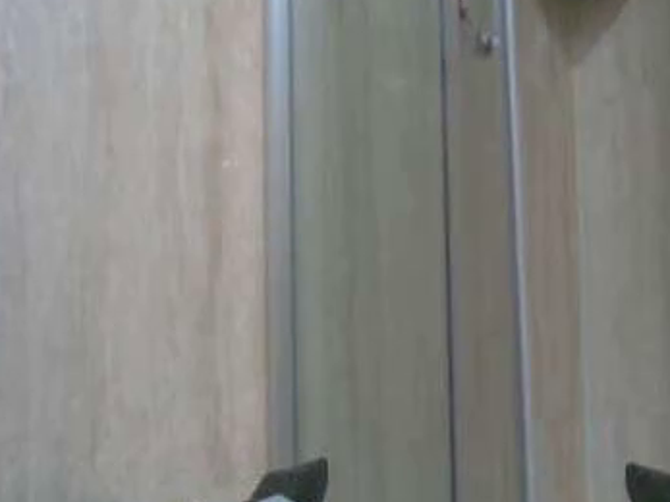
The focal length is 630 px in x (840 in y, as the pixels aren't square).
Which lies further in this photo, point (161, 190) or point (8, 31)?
point (161, 190)

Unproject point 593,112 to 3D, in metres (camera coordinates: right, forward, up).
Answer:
(0.619, 1.427, 0.250)

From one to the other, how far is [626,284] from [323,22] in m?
0.79

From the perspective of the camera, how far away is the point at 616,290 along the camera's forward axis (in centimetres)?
133.7

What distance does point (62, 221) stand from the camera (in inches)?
33.48

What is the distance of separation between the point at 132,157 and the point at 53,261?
14.1 centimetres

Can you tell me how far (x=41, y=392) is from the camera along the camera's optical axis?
2.689ft

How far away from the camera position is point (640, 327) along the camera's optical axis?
1.28m

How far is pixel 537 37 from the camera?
55.82 inches

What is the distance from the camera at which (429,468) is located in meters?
0.72

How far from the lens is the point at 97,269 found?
0.87 m

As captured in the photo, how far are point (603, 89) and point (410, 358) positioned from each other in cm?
95.3

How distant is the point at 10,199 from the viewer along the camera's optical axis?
82.4 centimetres

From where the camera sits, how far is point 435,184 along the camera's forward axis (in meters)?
0.73

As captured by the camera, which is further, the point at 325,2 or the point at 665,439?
the point at 665,439

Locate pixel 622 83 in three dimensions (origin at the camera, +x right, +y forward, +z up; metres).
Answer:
(0.666, 1.369, 0.292)

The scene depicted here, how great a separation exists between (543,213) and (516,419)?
811 mm

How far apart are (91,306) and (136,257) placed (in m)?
0.07

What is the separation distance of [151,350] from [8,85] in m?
0.29

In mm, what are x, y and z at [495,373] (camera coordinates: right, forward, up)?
(176, 662, -99)

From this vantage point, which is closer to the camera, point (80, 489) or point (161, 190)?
point (80, 489)

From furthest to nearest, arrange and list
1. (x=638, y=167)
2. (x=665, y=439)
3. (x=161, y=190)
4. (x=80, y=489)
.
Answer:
(x=638, y=167)
(x=665, y=439)
(x=161, y=190)
(x=80, y=489)

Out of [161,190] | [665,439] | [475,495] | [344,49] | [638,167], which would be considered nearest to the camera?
[475,495]
